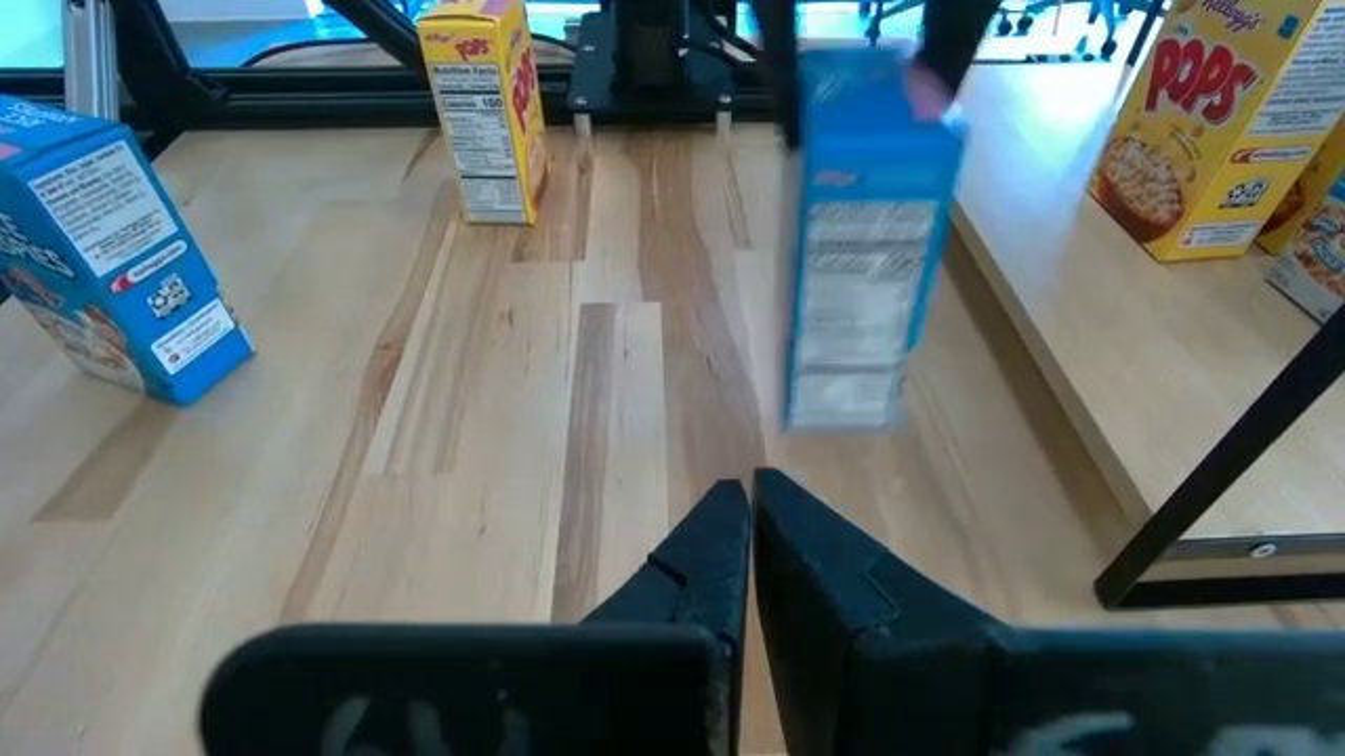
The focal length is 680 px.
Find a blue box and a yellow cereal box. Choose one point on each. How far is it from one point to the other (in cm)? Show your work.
Blue box: pixel (879, 158), depth ≈ 18.8 cm
Yellow cereal box: pixel (488, 154), depth ≈ 39.6 cm
Difference in the image plane ≈ 18.1 cm
Depth difference = 39.6 - 18.8 = 20.8 cm
Total distance = sqrt(difference in the image plane^2 + depth difference^2) = sqrt(18.1^2 + 20.8^2) = 27.6 cm
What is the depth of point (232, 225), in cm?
42.9
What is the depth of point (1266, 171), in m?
0.294
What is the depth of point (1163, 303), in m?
0.308
